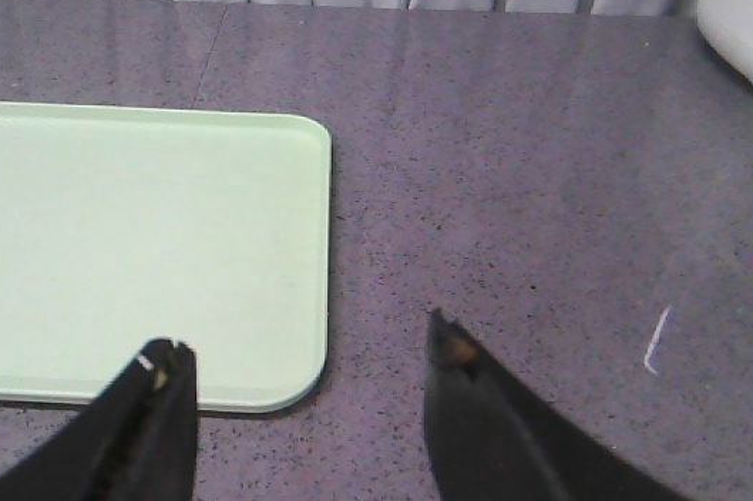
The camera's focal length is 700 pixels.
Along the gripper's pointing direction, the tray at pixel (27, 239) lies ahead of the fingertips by 294mm.
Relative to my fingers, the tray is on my left.
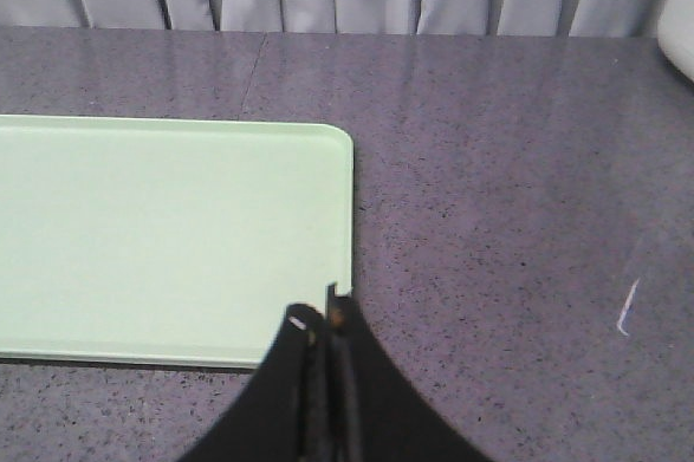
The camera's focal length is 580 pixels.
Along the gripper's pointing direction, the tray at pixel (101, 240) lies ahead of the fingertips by 285mm.
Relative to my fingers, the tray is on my left.
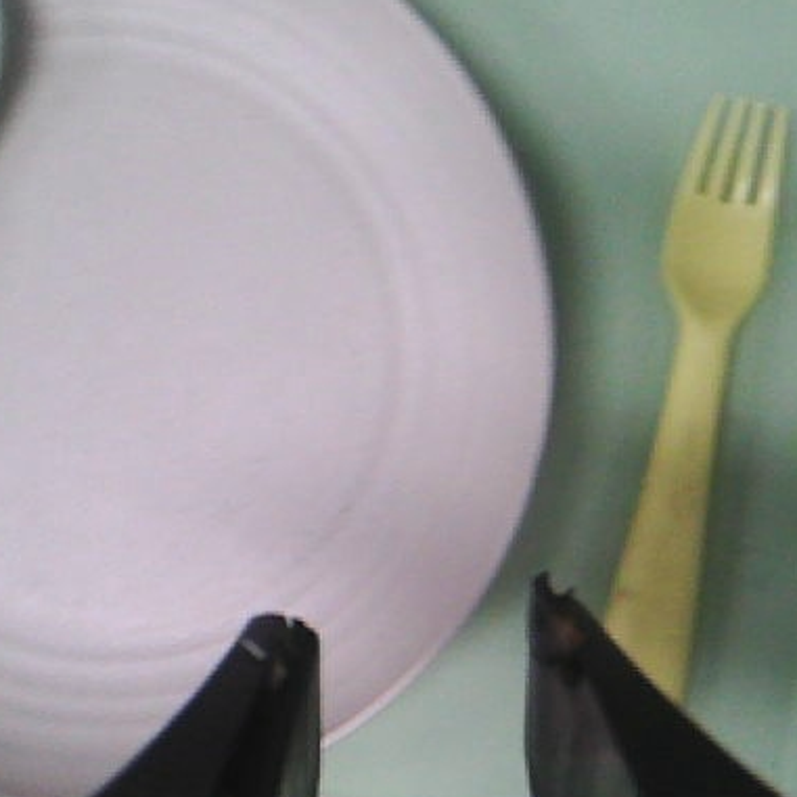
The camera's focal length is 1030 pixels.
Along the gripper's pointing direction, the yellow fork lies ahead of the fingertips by 161mm.
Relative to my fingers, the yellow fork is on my right.
